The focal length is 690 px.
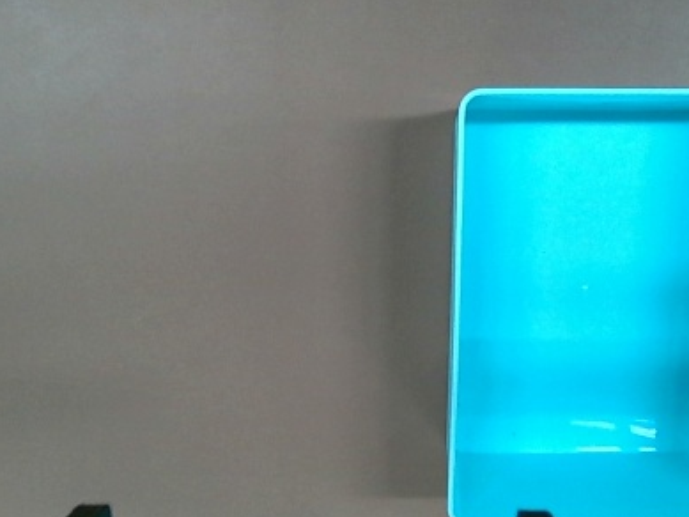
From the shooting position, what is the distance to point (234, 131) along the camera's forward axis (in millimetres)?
561

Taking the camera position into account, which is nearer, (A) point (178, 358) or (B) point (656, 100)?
(B) point (656, 100)

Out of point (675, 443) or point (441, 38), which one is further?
point (675, 443)

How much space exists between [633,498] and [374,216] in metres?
0.303

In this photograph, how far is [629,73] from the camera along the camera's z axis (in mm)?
538

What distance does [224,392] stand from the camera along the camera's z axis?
23.58 inches

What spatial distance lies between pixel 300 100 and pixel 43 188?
0.226 m

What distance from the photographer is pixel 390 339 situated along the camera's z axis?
584mm

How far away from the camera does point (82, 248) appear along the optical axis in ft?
1.913

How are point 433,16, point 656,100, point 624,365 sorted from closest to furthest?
point 656,100 < point 433,16 < point 624,365

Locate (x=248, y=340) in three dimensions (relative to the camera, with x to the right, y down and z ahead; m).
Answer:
(-0.082, 0.071, 0.590)

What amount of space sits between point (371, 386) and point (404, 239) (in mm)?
132

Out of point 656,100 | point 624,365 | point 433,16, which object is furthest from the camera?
point 624,365

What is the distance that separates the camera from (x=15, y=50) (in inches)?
21.98

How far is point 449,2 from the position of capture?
0.536 meters

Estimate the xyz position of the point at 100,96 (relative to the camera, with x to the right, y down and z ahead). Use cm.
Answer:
(-19.7, -13.1, 56.1)

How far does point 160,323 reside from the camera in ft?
1.940

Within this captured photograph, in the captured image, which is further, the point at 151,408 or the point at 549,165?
the point at 151,408

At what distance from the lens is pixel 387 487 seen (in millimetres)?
607

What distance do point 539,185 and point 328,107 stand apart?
0.182 m

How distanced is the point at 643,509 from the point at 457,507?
0.142 meters

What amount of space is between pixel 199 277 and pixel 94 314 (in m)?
0.098

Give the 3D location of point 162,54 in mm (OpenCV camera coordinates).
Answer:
(-145, -163, 553)
